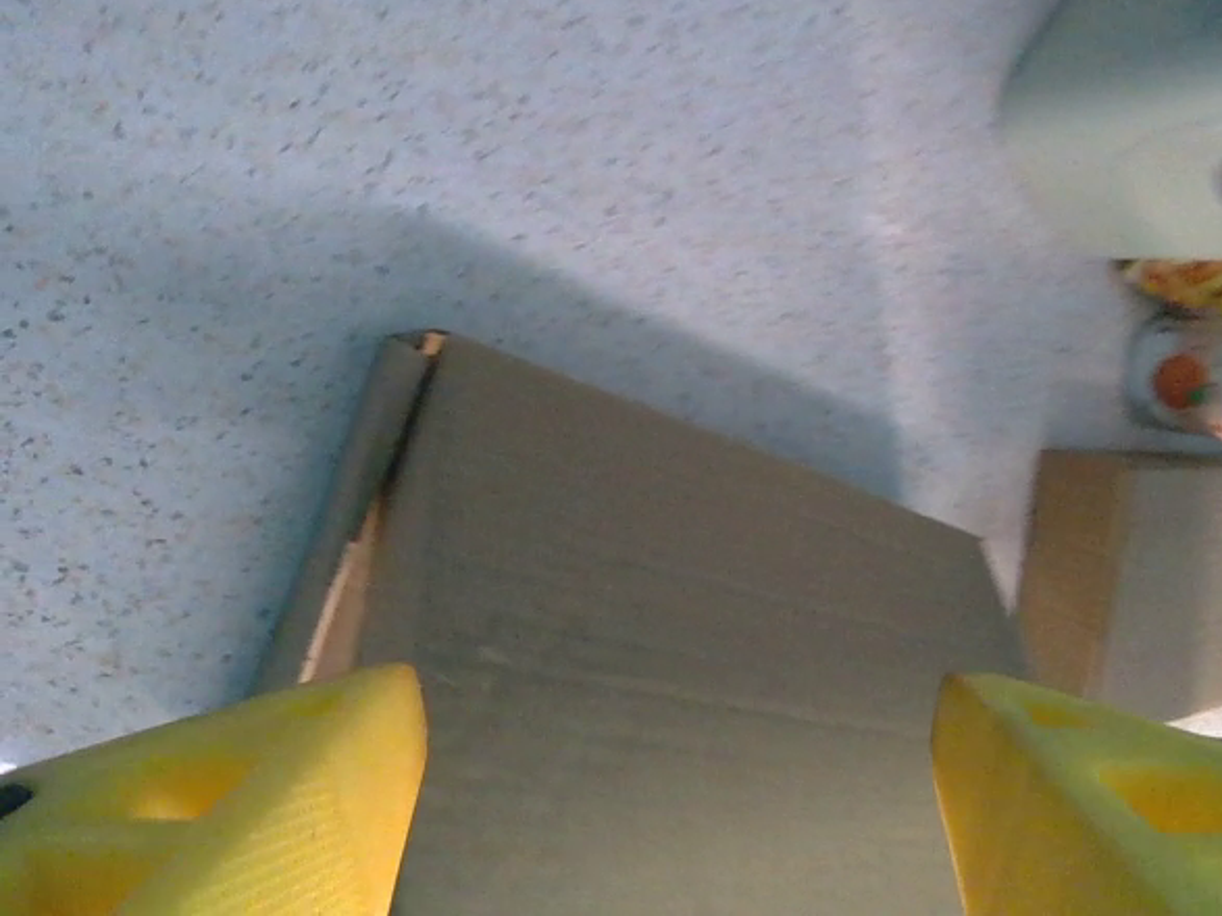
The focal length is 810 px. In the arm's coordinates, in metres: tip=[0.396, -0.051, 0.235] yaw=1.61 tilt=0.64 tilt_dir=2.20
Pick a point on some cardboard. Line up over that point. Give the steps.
Cardboard: pixel (681, 644)
Spot straight below the gripper: (385, 471)
Gap right in the image ≈ 0.069 m
Gap up in the image ≈ -0.049 m
Image right, in the arm's axes = (cos(yaw), sin(yaw)) = (cos(1.61), sin(1.61)) = (-0.039, 0.999)
Image up, in the arm's axes = (-sin(yaw), cos(yaw)) = (-0.999, -0.039)
Move = gap right · image right + gap up · image up = 0.069 · (-0.039, 0.999) + (-0.049) · (-0.999, -0.039) = (0.046, 0.071) m
Target = tip + move = (0.396, -0.051) + (0.046, 0.071) = (0.442, 0.020) m
Length of the move = √(0.046² + 0.071²) = 0.085 m
Lined up to begin with (within 0.02 m)? 0.085 ≥ 0.02, so no
